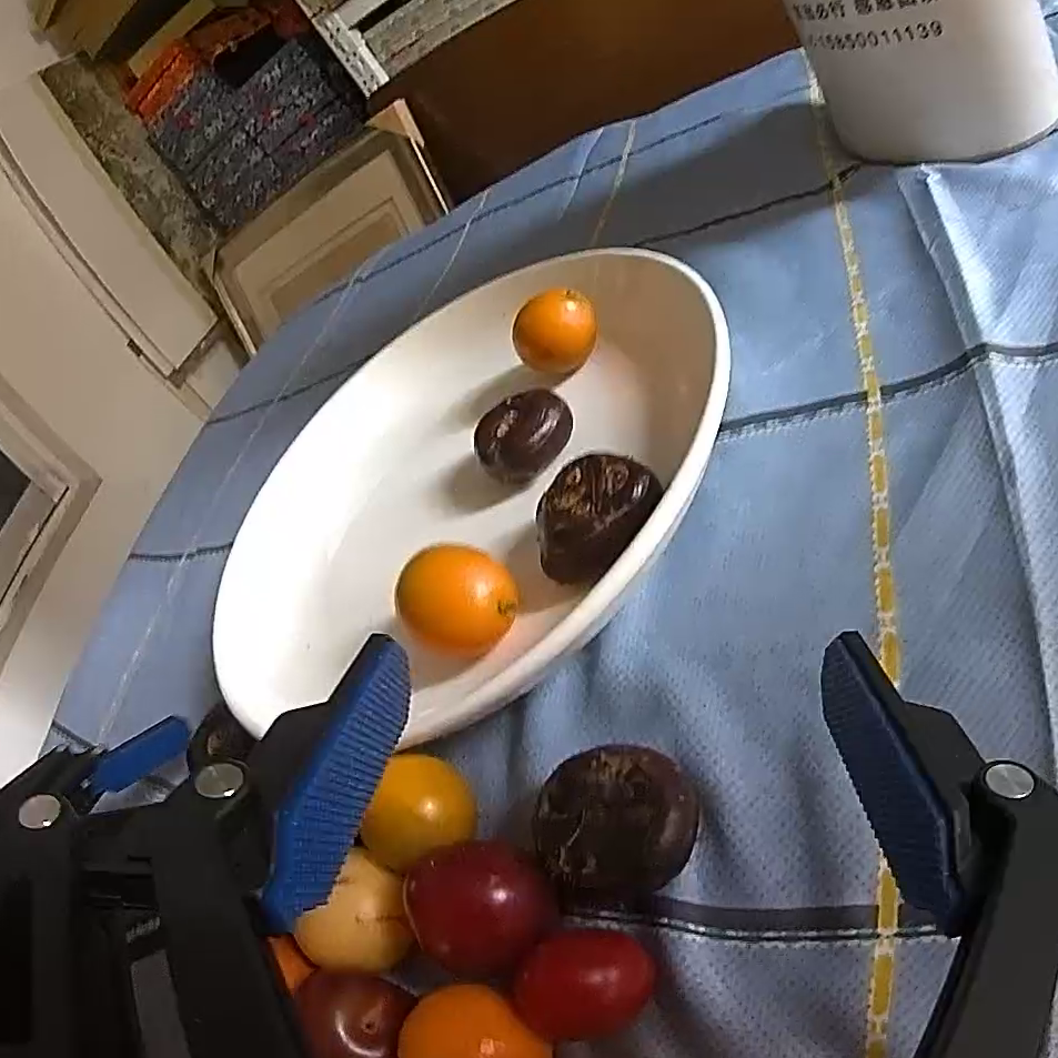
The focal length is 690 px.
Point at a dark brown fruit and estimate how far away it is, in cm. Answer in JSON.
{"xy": [598, 503], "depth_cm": 20.3}
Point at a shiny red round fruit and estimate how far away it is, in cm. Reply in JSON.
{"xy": [586, 984], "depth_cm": 11.5}
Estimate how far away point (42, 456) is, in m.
1.04
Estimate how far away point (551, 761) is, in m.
0.18
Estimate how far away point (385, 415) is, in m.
0.35
